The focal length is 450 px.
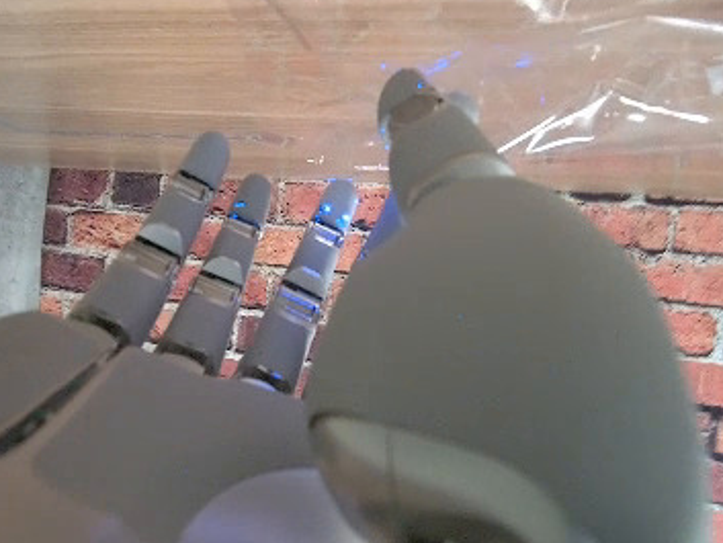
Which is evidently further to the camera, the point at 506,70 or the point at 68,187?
the point at 68,187

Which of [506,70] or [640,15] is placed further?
[506,70]

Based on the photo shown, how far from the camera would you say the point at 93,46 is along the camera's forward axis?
25.2cm

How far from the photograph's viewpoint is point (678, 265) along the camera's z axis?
2.461ft

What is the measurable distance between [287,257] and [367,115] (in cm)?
39.2

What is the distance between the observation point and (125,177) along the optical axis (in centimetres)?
72.5

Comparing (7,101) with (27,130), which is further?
(27,130)

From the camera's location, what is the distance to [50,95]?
33.8 cm

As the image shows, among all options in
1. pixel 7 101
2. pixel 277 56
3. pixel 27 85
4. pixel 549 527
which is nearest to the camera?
pixel 549 527

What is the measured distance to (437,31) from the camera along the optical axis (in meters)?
0.237

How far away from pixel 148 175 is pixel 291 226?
10.22 inches

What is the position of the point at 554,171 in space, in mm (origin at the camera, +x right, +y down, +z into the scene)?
(226, -111, 590)

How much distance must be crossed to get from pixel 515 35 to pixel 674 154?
33.9 centimetres

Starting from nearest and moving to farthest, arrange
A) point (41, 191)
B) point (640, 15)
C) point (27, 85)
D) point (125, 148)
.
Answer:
point (640, 15) < point (27, 85) < point (125, 148) < point (41, 191)

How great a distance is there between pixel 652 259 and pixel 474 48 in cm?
62.0

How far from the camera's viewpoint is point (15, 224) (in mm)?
723

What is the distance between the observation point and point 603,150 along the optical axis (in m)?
0.486

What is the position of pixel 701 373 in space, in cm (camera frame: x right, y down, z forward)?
(49.6, 14.2, 76.2)

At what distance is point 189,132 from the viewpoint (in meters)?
0.446

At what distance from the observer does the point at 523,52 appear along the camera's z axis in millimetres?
256

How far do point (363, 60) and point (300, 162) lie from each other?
1.070 ft

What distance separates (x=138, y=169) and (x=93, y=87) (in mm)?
392

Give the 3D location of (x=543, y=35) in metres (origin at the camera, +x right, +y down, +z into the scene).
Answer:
(0.087, -0.107, 0.239)
